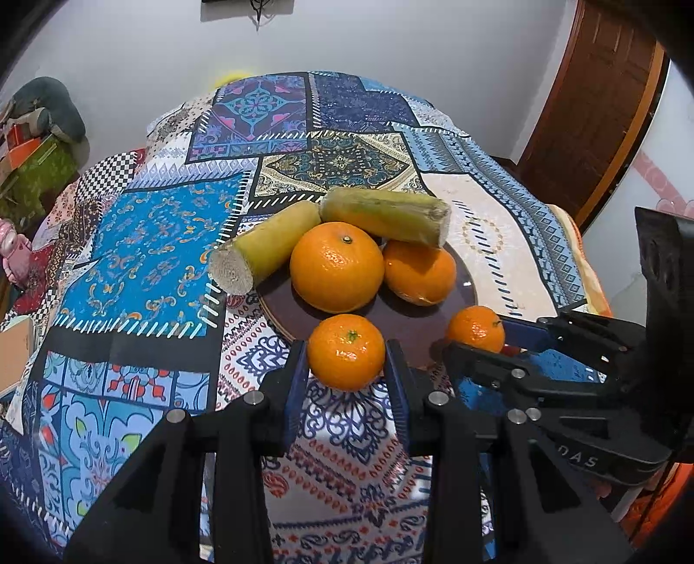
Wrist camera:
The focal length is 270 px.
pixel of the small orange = <345, 351>
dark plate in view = yes
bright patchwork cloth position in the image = <142, 255>
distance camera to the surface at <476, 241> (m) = 0.285
